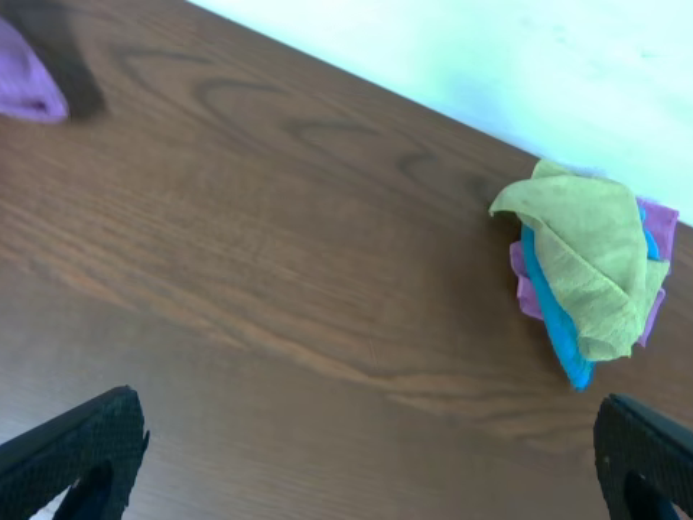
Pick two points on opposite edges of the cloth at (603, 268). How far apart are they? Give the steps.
Real span ≈ 23.4 cm
Edges: (537, 165), (642, 329)
Span in the image = √((642 - 537)² + (329 - 165)²) = 195 px
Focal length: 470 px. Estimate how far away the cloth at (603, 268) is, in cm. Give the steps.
Depth = focal length × real span / span in the image = 470 × 23.4 / 195 = 56.4 cm
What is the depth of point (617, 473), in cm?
8.7
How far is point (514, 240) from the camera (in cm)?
56.1
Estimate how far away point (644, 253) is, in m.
0.495
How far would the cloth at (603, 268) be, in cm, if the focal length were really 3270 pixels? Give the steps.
Depth = focal length × real span / span in the image = 3270 × 23.4 / 195 = 392.4 cm
